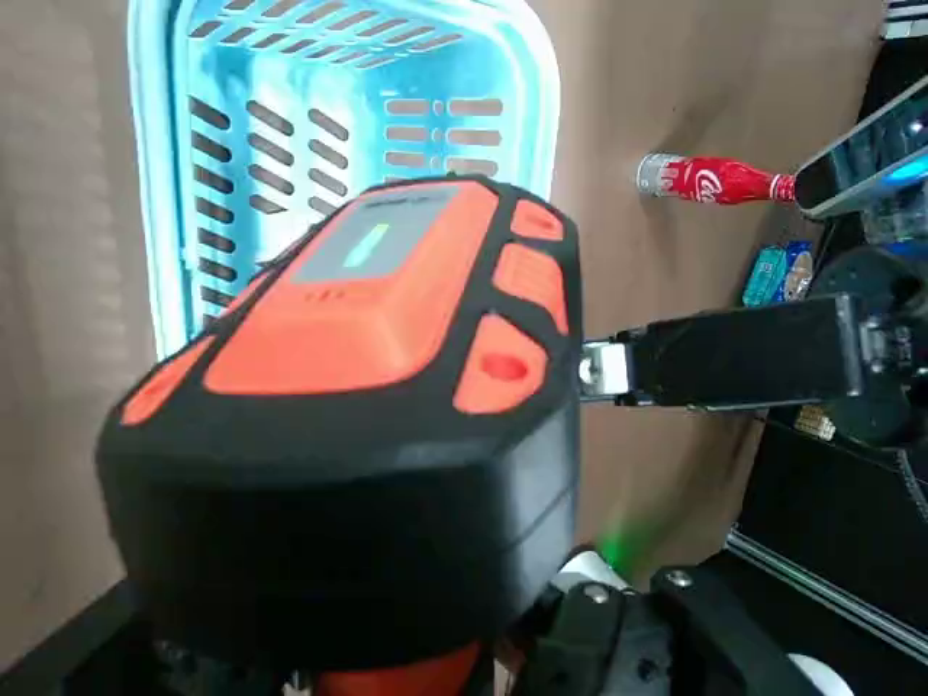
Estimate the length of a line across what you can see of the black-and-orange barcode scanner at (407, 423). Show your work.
Actual size ≈ 5.7 cm
Edge pixels: (106, 423), (577, 423)
Apparent size = 577 − 106 = 471 px
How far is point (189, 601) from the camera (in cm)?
6.3
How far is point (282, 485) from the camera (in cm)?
5.6
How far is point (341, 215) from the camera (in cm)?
11.9
